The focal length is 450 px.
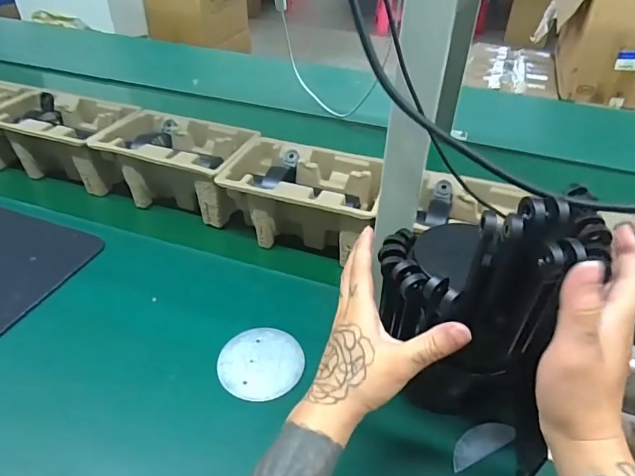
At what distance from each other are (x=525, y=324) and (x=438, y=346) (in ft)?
0.212

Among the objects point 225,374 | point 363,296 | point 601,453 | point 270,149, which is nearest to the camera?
point 601,453

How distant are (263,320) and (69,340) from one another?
0.728ft

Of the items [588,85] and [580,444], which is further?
[588,85]

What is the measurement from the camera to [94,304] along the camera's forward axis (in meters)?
0.564

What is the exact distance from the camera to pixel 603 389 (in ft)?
0.877

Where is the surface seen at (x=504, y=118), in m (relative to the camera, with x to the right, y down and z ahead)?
(0.504, -0.323, 1.219)

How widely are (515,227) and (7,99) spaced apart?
0.916m

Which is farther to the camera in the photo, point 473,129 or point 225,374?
point 473,129

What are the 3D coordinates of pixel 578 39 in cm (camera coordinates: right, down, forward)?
(86.9, -66.1, 150.1)

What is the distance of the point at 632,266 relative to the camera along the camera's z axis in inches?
11.95

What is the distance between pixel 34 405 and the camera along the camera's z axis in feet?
1.542

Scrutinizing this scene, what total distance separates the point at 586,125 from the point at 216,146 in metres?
1.008

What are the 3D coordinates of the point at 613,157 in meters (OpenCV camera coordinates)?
(0.678, -0.184, 1.034)

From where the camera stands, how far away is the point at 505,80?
5.741 ft

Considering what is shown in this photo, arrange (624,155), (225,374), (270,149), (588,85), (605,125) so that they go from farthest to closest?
1. (588,85)
2. (605,125)
3. (624,155)
4. (270,149)
5. (225,374)

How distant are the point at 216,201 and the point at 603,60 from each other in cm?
146.6

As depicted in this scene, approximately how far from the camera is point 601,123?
3.909 feet

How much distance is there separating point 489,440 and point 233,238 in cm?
44.0

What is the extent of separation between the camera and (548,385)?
280 mm

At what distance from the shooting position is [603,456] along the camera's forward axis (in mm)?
264

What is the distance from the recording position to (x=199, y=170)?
0.638 m
